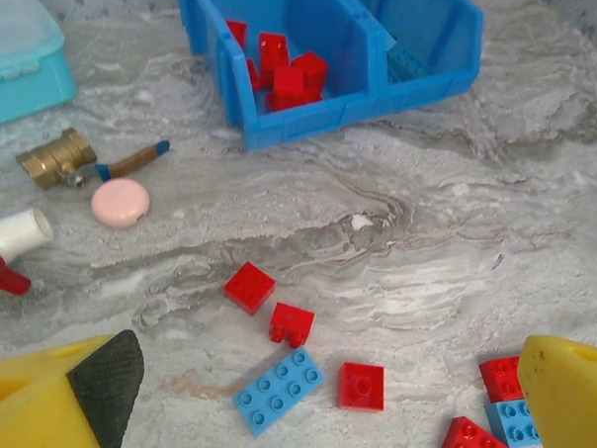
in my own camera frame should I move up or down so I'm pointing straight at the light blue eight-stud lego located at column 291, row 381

down

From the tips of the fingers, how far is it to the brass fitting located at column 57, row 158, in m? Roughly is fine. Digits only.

0.36

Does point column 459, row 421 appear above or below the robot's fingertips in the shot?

Below.

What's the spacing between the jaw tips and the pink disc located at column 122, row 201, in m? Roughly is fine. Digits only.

0.32

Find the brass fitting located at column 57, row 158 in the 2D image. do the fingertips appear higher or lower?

Lower.

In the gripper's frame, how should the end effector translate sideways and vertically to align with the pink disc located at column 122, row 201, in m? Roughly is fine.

0.19 left / 0.07 down

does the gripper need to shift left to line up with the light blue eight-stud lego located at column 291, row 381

Yes.

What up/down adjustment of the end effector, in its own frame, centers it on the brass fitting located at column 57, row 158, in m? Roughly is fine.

0.04 down

